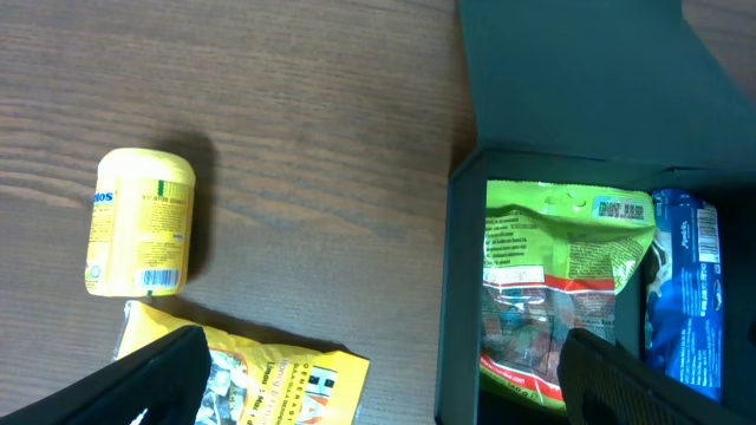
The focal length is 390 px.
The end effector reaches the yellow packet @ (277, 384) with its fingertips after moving 6.8 cm left, 13.8 cm down and 10.4 cm forward.
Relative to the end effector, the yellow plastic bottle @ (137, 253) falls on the left.
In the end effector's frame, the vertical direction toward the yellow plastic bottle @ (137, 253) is down.
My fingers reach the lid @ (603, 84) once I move 15.4 cm right, 3.6 cm up and 20.6 cm forward.
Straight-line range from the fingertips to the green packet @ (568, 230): 21.3 cm.
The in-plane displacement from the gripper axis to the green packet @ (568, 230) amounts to 12.9 cm right and 5.4 cm down.
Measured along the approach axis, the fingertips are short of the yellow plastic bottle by 12.6 cm.
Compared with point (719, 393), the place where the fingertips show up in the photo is higher.
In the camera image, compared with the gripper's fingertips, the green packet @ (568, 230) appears higher.
